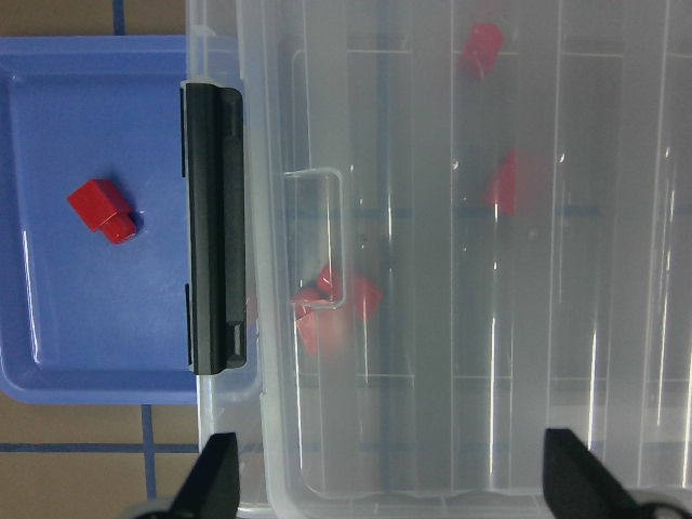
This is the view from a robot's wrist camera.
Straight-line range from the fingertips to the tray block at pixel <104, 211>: 37.8 centimeters.
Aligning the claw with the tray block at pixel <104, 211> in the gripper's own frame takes 23.1 centimeters to the left and 6.9 centimeters up.
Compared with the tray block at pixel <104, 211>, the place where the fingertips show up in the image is lower.
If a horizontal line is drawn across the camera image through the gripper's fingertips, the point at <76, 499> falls below it.
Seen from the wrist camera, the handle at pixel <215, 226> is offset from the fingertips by 9.4 centimeters to the left.
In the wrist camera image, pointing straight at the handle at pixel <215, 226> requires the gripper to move up.
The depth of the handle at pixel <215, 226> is 30.2 centimeters.
